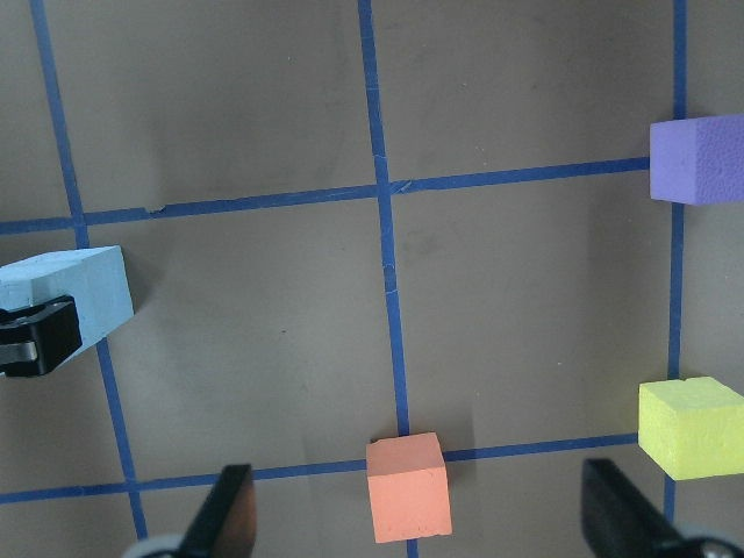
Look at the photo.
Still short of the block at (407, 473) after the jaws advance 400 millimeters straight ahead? no
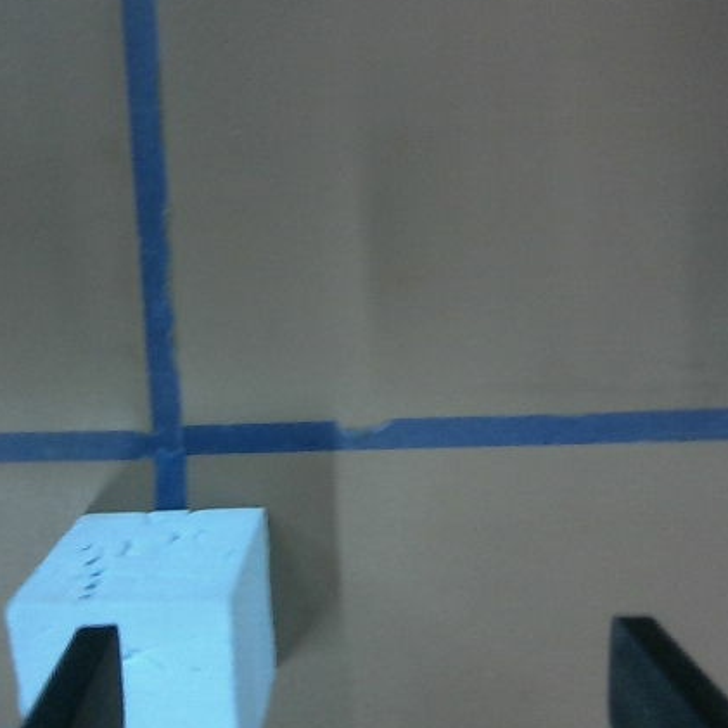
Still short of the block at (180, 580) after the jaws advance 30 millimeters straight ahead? yes
